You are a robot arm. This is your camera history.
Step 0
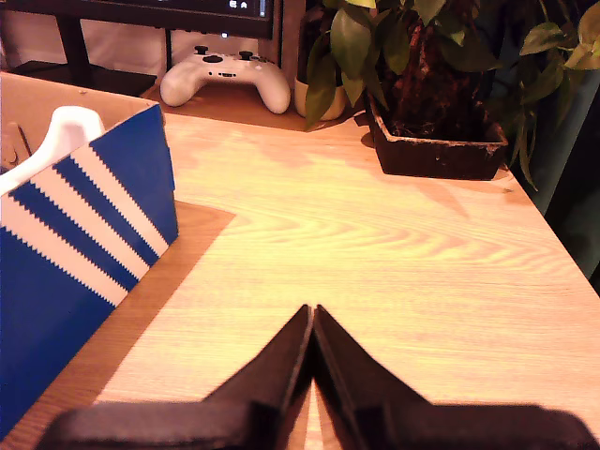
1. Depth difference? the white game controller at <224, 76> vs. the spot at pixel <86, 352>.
0.294 m
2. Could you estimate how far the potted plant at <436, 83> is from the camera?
0.455 m
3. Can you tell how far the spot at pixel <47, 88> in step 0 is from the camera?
0.276 m
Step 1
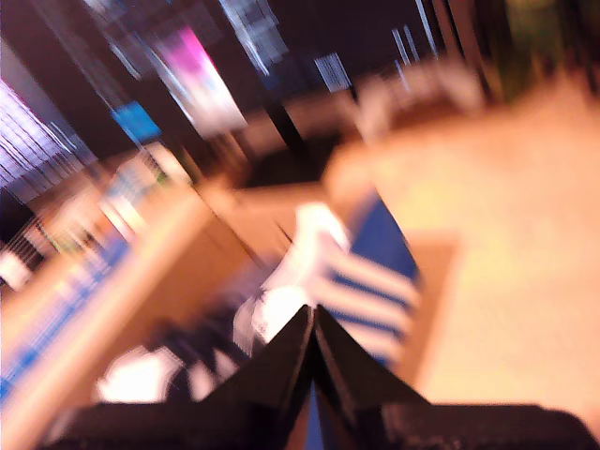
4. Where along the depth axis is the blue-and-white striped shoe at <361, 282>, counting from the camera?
0.299 m
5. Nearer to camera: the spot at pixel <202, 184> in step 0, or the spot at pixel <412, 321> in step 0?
The spot at pixel <412, 321> in step 0
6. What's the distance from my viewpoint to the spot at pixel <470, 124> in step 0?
0.483 m
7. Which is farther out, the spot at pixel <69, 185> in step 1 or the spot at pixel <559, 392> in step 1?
The spot at pixel <69, 185> in step 1
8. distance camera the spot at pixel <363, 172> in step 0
0.442 m
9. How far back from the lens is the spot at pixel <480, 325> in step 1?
0.303 m
